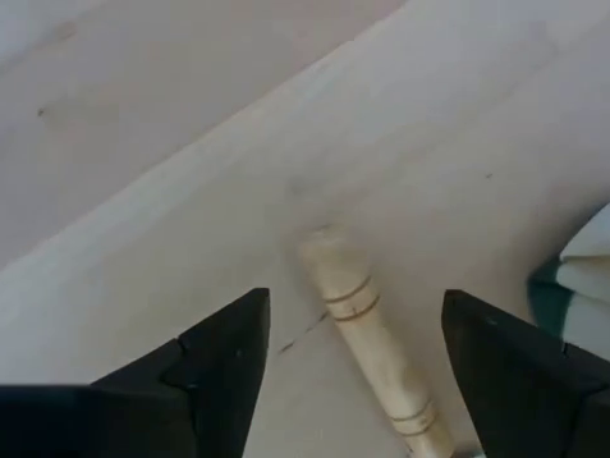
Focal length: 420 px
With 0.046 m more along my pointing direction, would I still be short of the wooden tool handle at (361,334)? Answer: no
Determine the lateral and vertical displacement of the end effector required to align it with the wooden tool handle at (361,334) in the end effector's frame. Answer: right: 0.005 m, then down: 0.023 m
